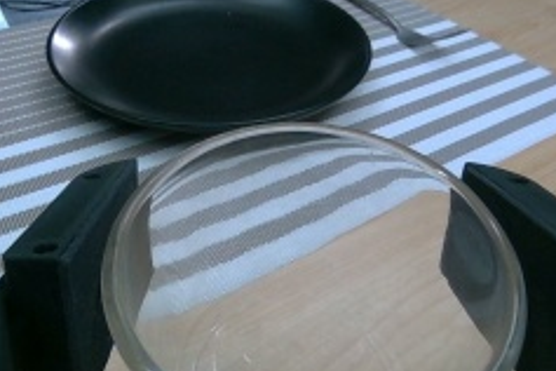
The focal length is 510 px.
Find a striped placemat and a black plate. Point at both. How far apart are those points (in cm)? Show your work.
Striped placemat: at (460, 99), depth: about 34.6 cm
Black plate: at (193, 52), depth: about 35.6 cm
Offset in the image plane: about 18.6 cm
Depth offset = 35.6 - 34.6 = 1.0 cm
Distance = sqrt(offset in the image plane^2 + depth offset^2) = sqrt(18.6^2 + 1.0^2) = 18.6 cm
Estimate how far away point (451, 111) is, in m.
0.336
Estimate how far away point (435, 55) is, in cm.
39.1
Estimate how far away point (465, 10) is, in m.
0.459
